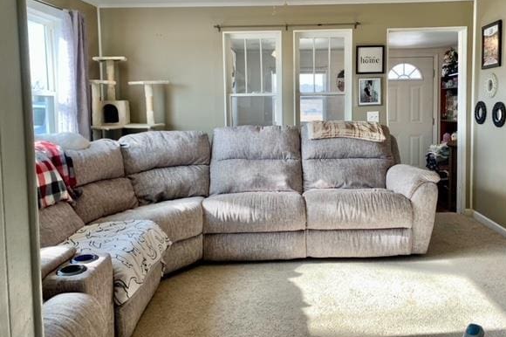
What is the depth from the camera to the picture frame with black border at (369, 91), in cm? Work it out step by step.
Edge pixels: (369, 77), (369, 105)
True span parallel to the image plane ≈ 31.5 cm
Apparent span = 105 − 77 = 28 px
Focal length ≈ 370 px
Depth = focal length × true span ÷ apparent span = 370 × 31.5 ÷ 28 = 416.2 cm
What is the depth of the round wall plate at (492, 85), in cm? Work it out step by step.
Edge pixels: (491, 72), (491, 97)
True span parallel to the image plane ≈ 24.5 cm
Apparent span = 97 − 72 = 25 px
Depth = focal length × true span ÷ apparent span = 370 × 24.5 ÷ 25 = 362.6 cm
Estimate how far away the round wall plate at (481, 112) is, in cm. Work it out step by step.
Edge pixels: (480, 100), (480, 124)
True span parallel to the image plane ≈ 24.7 cm
Apparent span = 124 − 100 = 24 px
Depth = focal length × true span ÷ apparent span = 370 × 24.7 ÷ 24 = 380.8 cm
